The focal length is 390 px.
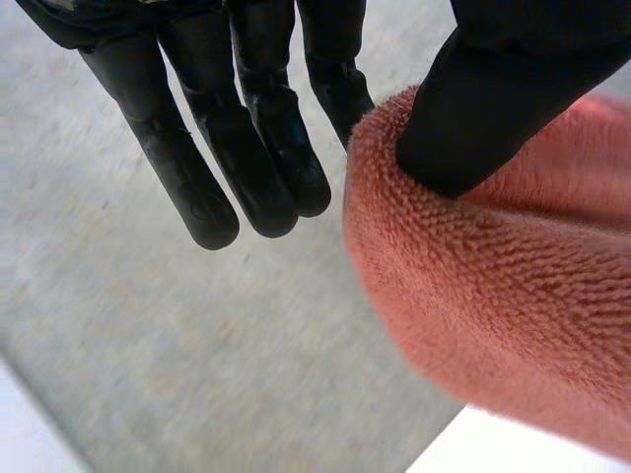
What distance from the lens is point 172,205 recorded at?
0.75 meters

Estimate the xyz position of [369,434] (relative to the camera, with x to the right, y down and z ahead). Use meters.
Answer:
(0.097, 0.360, 0.712)

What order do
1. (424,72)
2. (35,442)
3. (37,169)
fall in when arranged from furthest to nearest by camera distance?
(424,72) > (37,169) > (35,442)

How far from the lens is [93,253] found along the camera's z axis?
0.72m

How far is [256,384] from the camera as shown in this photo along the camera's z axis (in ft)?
2.32

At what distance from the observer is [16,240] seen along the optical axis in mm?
710

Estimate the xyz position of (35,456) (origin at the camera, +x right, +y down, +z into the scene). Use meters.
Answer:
(-0.444, 0.344, 0.609)

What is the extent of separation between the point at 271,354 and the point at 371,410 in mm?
214

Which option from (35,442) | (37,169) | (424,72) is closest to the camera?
(35,442)

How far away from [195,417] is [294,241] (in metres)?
0.36

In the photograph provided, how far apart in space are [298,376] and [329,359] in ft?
0.22

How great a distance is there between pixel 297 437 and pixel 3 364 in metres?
0.53

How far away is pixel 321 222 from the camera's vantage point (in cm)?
77.6

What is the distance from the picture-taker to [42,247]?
0.71 metres

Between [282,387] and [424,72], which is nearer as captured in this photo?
[282,387]

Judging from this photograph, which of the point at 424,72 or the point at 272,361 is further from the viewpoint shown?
the point at 424,72

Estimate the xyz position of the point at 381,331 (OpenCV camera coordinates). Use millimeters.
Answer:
(125, 178, 749)

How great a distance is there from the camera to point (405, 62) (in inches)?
33.98

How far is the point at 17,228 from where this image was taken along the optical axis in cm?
71.5

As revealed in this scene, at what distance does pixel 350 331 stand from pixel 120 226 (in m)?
0.48

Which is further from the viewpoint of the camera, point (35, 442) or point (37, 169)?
point (37, 169)

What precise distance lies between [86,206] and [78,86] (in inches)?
10.04

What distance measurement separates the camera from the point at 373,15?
0.88 meters
